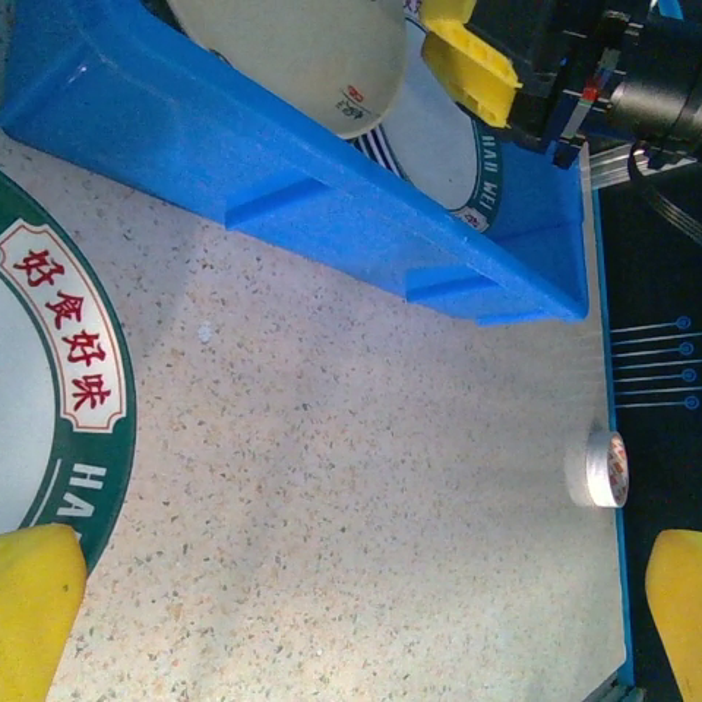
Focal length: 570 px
[request] What's the distance from the claw tips to the rectangular bright blue plastic bin @ x=284, y=163? Give it in cm. Number only.
[reply] 15.3
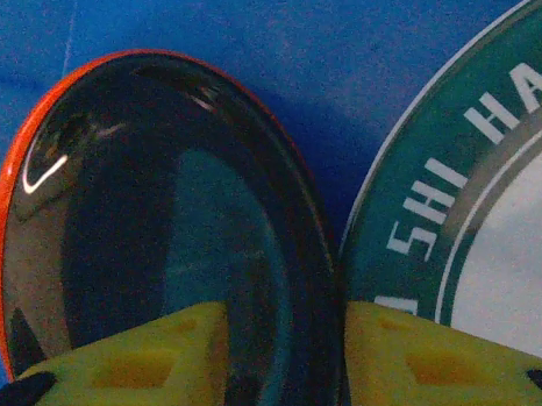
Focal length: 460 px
[request] What's the distance from the claw tips to the orange underside @ x=5, y=209? Give it in cm. Number only.
[reply] 12.1
